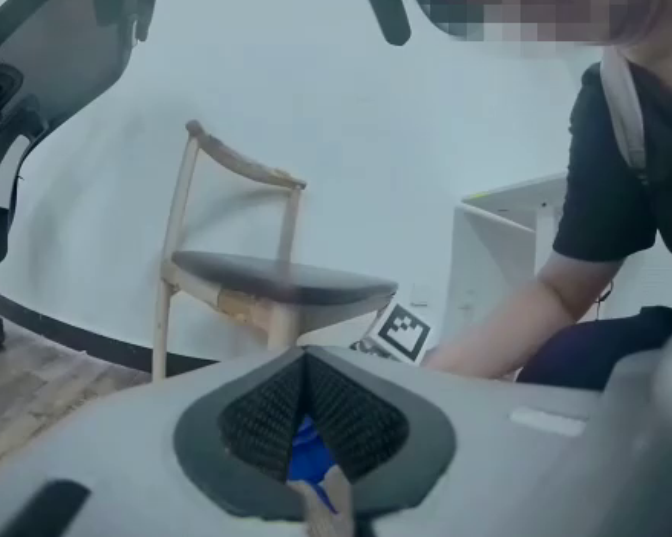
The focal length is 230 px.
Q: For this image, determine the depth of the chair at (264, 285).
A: Looks like 21.2cm.
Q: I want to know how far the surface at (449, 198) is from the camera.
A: About 90.3cm from the camera.
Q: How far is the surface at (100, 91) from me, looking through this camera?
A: Estimated at 33.8cm.
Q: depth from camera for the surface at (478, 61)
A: Approximately 101.5cm.
